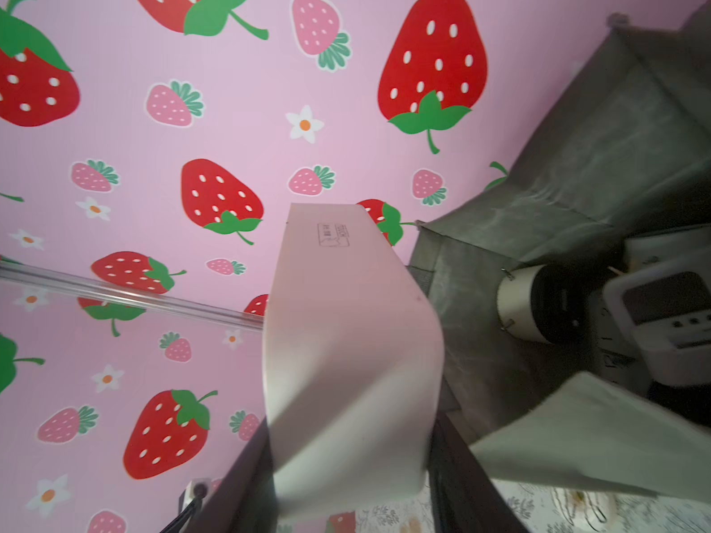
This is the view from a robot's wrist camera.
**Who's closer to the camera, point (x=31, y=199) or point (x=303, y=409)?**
point (x=303, y=409)

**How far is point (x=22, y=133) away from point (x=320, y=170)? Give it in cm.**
50.5

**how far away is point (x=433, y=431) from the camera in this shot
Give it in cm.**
8.8

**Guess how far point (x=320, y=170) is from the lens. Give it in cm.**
58.3

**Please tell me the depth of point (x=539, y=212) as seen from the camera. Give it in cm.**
28.6

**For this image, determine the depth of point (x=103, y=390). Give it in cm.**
72.2

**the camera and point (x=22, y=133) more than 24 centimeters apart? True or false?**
true

